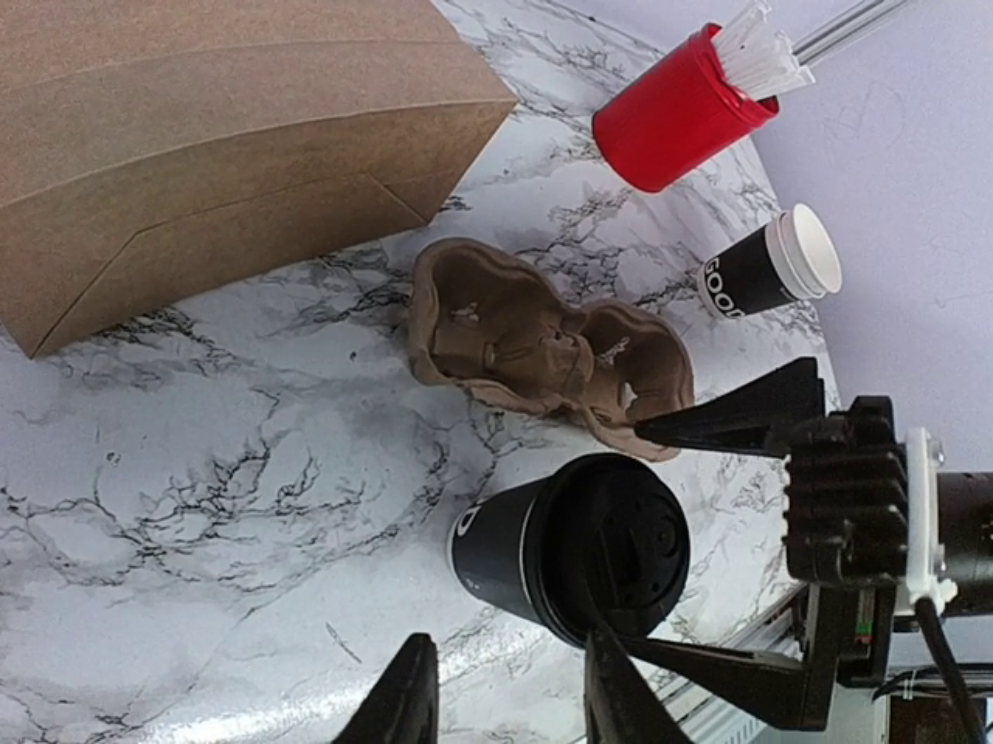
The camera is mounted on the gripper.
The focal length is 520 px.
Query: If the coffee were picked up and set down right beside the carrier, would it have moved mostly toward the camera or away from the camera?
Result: away from the camera
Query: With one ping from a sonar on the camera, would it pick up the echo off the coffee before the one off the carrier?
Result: yes
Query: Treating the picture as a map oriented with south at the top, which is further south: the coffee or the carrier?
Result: the carrier
